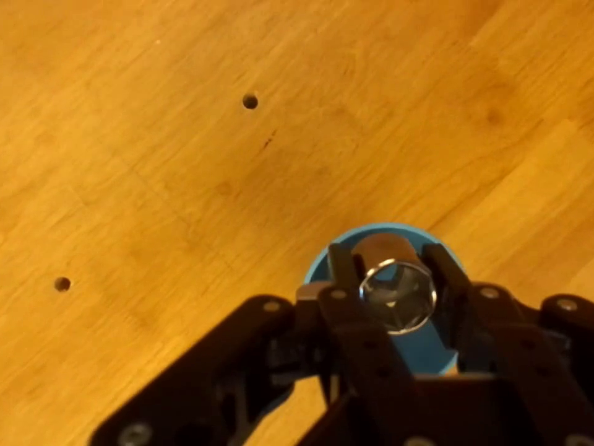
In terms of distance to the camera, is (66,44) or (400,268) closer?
(400,268)

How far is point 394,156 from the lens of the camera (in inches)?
10.92

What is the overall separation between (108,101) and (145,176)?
0.050m

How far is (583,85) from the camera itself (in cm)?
27.5

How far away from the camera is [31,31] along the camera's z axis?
0.906ft

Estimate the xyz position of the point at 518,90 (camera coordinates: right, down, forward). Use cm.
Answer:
(13.6, -8.2, 27.6)

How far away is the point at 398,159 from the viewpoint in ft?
0.910

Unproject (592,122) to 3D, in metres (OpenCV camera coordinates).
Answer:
(0.183, -0.062, 0.276)

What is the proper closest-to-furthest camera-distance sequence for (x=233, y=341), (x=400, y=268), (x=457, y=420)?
(x=457, y=420)
(x=233, y=341)
(x=400, y=268)

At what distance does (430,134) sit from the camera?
0.277 metres

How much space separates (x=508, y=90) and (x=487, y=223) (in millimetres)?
82

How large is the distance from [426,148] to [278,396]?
201mm

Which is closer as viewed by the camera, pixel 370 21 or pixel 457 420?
pixel 457 420

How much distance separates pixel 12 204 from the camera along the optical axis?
0.918ft

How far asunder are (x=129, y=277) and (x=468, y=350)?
0.216m

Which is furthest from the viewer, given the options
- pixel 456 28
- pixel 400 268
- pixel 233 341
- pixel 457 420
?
pixel 456 28

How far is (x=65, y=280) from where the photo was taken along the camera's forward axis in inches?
11.09

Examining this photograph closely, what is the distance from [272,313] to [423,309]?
0.063 meters

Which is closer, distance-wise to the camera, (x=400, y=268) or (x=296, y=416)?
(x=400, y=268)

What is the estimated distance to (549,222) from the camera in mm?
278

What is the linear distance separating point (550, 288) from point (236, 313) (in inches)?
9.42

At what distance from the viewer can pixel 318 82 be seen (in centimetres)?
27.7

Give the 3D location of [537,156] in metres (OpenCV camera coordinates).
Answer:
(0.149, -0.041, 0.277)
